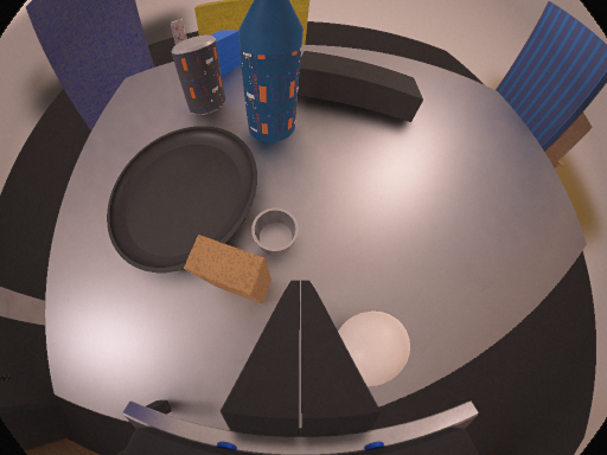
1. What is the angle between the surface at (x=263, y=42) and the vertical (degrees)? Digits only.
1
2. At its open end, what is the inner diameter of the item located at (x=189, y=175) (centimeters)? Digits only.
19.5
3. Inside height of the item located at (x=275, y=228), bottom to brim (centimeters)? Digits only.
2.2
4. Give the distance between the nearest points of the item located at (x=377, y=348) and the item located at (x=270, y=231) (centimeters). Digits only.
8.5
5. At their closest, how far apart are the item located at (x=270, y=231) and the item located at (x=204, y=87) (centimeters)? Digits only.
21.9
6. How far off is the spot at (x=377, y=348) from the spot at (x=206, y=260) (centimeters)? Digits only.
13.3
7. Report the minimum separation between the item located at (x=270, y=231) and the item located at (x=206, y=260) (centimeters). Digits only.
2.1
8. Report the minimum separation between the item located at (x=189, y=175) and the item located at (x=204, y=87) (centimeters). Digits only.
5.1
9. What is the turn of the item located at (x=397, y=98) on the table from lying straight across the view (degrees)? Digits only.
10
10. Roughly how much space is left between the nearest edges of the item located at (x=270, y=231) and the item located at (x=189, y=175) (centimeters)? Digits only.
1.1
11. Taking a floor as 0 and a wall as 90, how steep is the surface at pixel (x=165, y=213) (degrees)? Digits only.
0
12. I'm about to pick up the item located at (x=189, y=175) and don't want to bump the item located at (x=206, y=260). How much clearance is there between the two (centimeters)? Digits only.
0.7
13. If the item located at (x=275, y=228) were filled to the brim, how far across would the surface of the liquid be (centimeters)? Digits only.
3.9
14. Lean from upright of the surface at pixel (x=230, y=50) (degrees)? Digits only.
0
